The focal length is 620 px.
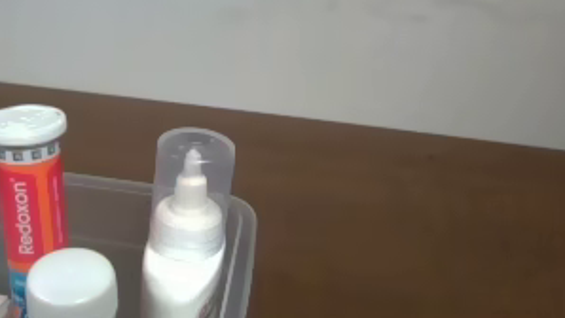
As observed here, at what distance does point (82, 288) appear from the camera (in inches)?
7.78

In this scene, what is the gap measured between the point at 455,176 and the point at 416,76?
0.363 feet

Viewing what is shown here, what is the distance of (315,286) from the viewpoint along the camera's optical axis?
39.7cm

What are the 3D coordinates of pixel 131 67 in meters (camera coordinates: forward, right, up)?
(0.624, -0.156, 0.094)

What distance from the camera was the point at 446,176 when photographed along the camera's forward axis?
1.821 feet

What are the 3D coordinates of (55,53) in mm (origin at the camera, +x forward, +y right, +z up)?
(623, -236, 109)

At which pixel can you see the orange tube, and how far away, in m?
(23,211), 0.247 m

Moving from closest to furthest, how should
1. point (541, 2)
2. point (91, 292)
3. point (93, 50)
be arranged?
1. point (91, 292)
2. point (541, 2)
3. point (93, 50)

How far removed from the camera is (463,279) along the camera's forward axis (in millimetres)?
423

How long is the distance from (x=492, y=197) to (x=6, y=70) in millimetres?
498

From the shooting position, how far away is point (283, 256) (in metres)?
0.422

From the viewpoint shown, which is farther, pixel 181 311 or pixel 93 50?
pixel 93 50

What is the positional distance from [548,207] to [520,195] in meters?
0.024

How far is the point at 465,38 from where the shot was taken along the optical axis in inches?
23.10

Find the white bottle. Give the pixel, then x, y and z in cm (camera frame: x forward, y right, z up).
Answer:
(182, 275), at (23.3, -3.9, -4.5)

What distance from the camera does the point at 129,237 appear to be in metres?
0.298

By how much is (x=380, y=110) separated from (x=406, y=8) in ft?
0.339

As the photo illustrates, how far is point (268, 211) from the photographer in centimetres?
47.1

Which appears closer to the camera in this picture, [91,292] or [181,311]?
[91,292]
